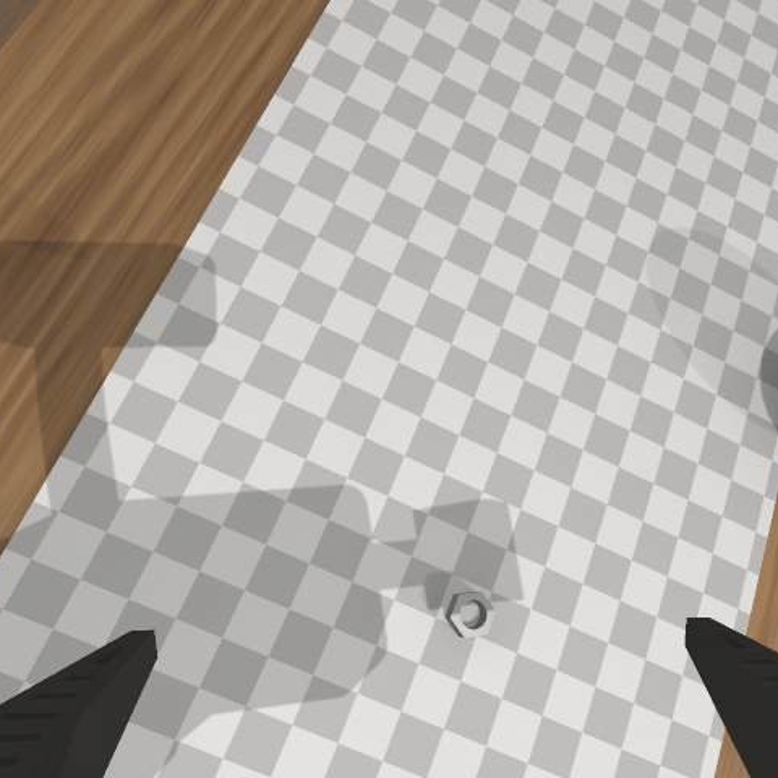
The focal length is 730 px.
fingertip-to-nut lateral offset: Right: 0.020 m.
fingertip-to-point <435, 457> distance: 0.108 m.
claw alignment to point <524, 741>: Right: 0.032 m, then down: 0.081 m.
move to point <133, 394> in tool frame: Left: 0.087 m, then up: 0.023 m, then forward: 0.096 m.
